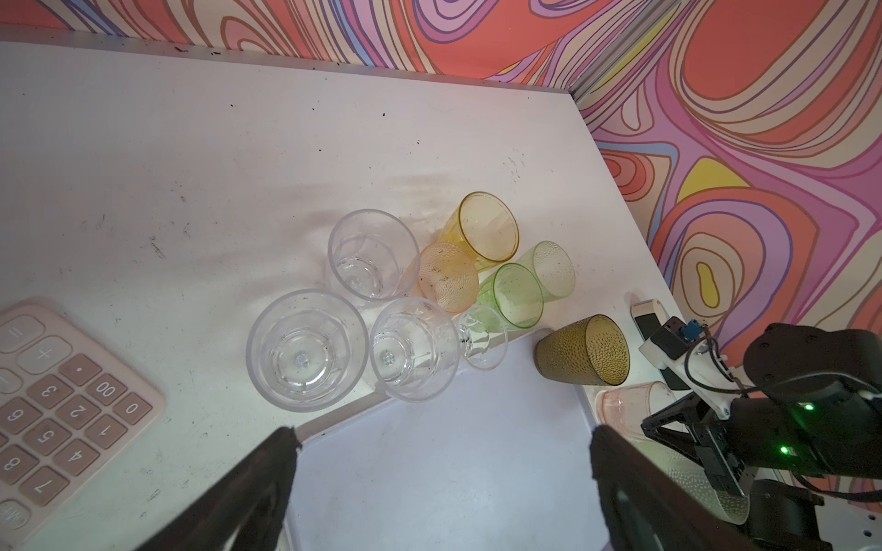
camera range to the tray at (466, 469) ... 338 millimeters.
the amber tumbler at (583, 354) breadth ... 71 millimeters.
